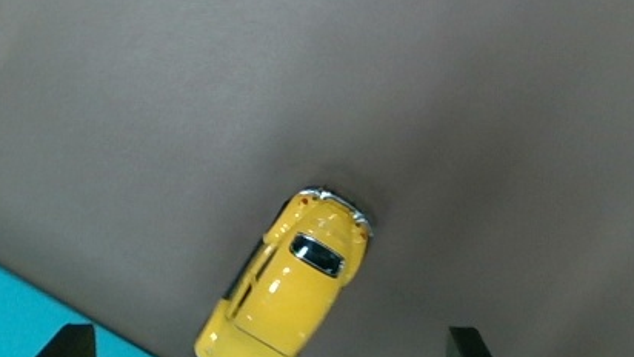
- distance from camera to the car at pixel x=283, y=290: 26.8 cm
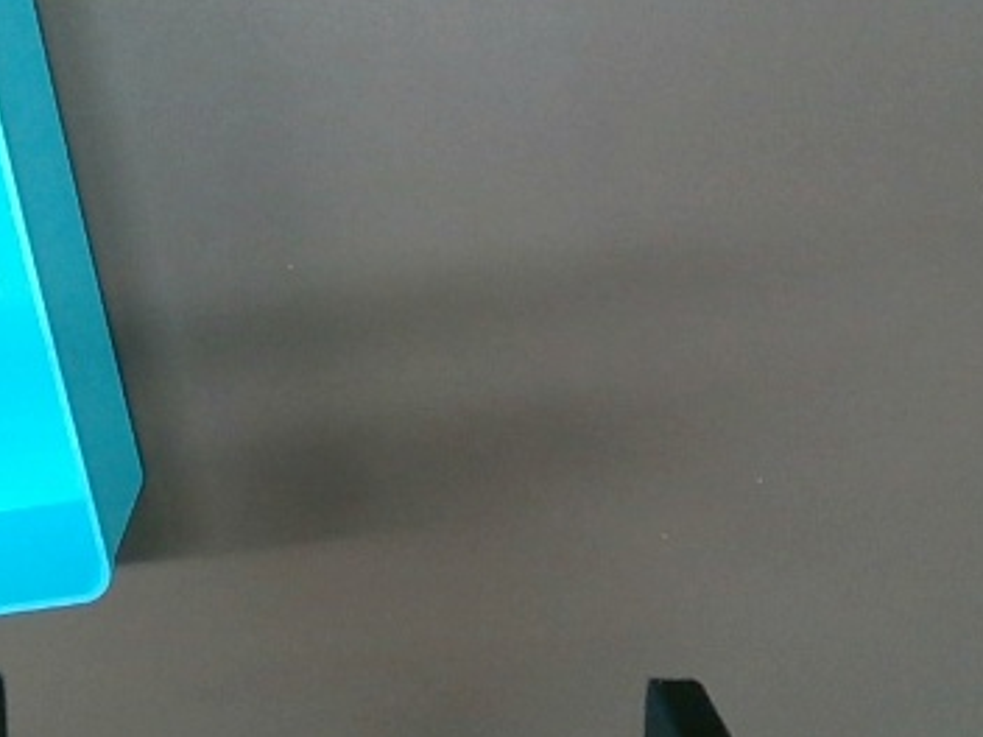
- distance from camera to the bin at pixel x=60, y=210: 49.1 cm
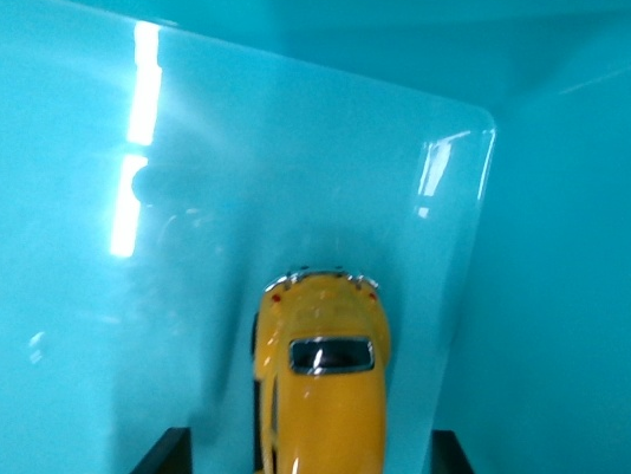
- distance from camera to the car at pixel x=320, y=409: 12.7 cm
